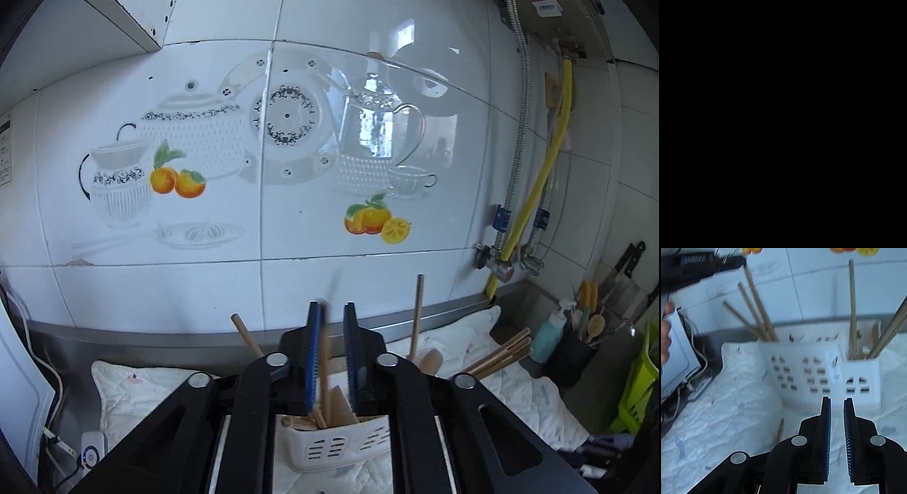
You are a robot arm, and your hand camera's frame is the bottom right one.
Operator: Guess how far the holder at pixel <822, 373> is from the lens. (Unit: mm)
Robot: 289mm
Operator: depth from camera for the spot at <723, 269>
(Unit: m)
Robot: 0.225m
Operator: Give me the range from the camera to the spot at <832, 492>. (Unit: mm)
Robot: 214mm
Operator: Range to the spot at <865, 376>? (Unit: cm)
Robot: 26.4cm
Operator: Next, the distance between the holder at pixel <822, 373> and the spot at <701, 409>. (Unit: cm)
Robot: 34.8cm
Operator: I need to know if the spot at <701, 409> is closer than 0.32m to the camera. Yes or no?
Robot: no
